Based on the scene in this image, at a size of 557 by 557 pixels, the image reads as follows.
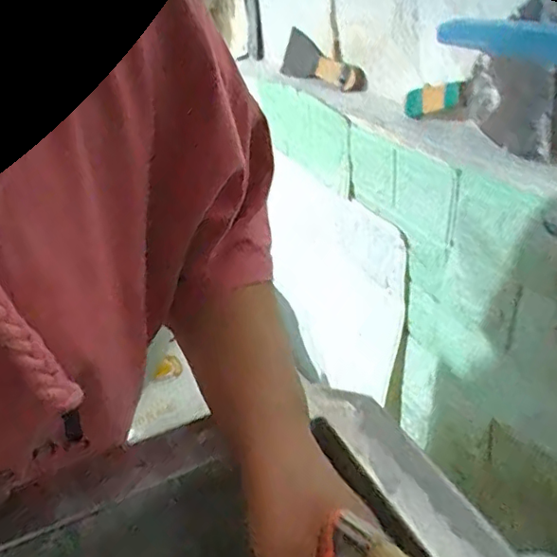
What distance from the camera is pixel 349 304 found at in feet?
2.68

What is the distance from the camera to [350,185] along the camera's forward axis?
75.5 cm

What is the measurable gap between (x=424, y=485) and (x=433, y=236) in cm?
34.0

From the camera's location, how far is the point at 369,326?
0.79 m

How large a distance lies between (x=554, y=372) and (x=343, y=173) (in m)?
0.38

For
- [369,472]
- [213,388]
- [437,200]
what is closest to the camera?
[369,472]

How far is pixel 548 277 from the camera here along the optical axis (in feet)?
1.63

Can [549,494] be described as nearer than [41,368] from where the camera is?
No

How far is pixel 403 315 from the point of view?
0.72 metres

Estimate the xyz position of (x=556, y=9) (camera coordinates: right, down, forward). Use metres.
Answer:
(0.254, -0.245, 0.525)

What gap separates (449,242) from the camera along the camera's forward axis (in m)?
0.59

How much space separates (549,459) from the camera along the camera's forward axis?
0.52m

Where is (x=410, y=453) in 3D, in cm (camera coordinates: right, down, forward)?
(8.0, 10.6, 34.8)

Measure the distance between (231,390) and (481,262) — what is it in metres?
0.30

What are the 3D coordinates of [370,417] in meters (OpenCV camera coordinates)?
(0.061, 0.091, 0.377)

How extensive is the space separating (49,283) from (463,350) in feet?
1.50

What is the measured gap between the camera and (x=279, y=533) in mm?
300

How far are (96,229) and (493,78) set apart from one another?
0.44 meters

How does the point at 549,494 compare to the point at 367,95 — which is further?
the point at 367,95

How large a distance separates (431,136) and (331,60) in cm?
28.0

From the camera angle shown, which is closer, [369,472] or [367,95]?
[369,472]

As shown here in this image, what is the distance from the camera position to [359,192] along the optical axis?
2.418 ft

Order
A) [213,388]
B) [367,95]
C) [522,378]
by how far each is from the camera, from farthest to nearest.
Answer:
1. [367,95]
2. [522,378]
3. [213,388]
